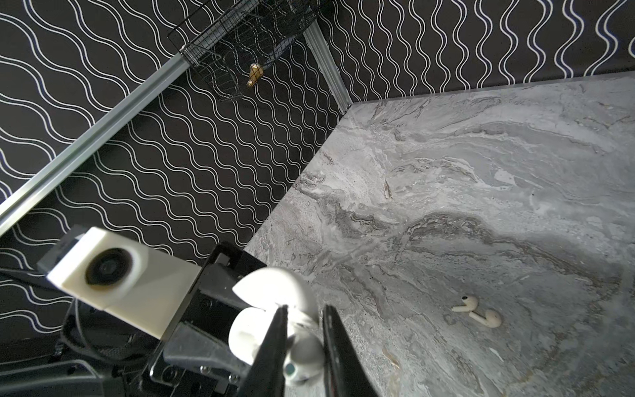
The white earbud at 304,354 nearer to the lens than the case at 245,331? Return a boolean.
true
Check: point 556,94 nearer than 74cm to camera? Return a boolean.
true
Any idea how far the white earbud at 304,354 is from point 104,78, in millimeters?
577
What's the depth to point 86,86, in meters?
0.411
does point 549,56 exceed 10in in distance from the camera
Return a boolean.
true
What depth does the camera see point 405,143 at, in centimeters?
52.4
